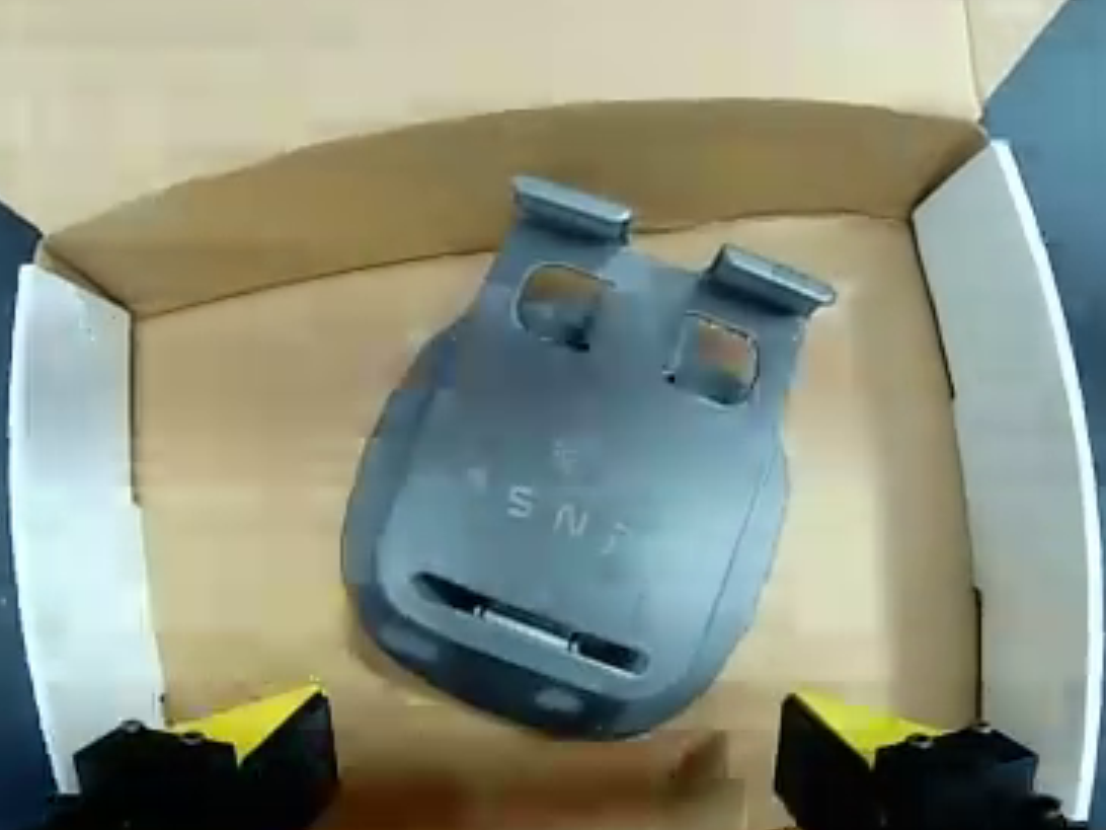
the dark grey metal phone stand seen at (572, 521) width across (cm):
7.6
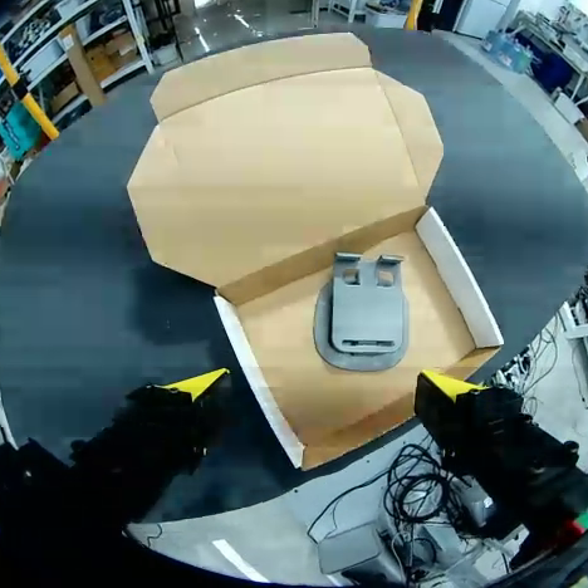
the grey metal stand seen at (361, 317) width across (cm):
7.6
